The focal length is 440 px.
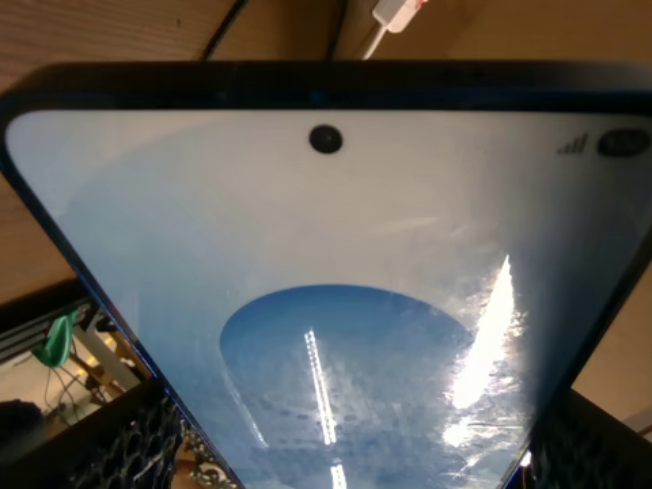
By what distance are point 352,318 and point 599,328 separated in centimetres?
3.7

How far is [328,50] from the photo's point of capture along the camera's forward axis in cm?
46.3

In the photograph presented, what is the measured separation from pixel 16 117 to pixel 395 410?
72mm

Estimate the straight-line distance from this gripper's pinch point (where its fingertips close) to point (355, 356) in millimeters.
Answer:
27

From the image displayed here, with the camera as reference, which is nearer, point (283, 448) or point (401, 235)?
point (401, 235)

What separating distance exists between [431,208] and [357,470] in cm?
7.1

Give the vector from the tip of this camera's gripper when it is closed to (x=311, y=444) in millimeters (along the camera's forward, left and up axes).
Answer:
(-3, 10, -8)

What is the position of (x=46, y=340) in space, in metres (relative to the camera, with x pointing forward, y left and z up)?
(0.410, 0.247, -0.085)

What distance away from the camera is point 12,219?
300 millimetres

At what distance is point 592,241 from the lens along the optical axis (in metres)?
0.053

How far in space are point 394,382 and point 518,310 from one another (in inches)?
1.01

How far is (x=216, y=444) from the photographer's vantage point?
96 mm

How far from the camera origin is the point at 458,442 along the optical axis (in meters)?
0.086

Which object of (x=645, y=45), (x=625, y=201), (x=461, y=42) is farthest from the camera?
(x=461, y=42)

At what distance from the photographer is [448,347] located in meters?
0.069

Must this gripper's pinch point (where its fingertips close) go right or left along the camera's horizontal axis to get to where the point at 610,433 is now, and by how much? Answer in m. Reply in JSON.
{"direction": "right", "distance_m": 0.038}

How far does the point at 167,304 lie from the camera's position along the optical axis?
0.230 ft

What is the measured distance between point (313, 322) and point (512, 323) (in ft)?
0.099

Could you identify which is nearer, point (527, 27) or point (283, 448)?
point (283, 448)

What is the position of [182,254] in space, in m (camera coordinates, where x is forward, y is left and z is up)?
(0.063, 0.020, -0.001)

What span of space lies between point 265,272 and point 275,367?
22mm

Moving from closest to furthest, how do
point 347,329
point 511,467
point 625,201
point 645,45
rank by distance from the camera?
1. point 625,201
2. point 347,329
3. point 511,467
4. point 645,45

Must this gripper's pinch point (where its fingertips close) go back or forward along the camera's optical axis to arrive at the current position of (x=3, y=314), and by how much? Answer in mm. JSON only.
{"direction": "forward", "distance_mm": 262}

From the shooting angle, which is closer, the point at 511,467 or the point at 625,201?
the point at 625,201

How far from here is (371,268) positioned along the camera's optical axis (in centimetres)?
6.0

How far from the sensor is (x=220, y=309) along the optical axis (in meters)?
0.069

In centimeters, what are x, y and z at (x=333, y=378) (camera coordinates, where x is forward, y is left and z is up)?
(7.7, -0.1, -2.3)
